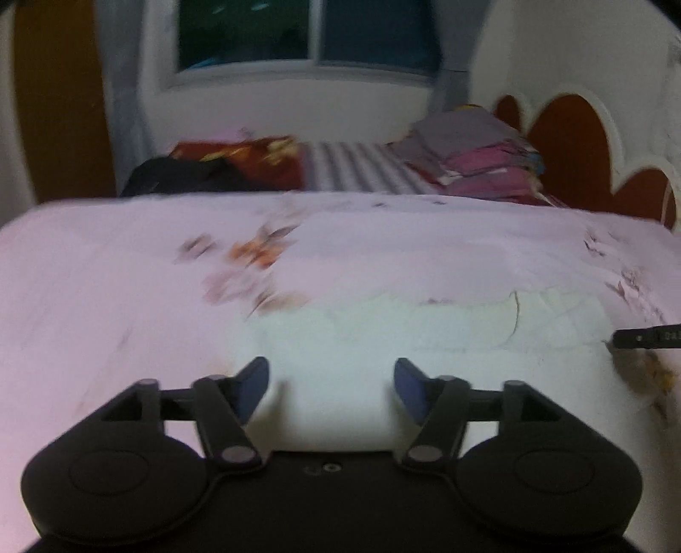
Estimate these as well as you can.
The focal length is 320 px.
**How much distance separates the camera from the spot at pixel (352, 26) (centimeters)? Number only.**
133.2

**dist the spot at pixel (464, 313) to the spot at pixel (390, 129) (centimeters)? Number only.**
175.3

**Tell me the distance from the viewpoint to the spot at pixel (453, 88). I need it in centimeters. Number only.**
151.7

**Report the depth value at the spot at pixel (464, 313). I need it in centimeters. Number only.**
28.1

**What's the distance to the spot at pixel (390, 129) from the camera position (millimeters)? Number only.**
1717

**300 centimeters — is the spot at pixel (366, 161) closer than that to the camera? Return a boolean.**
true

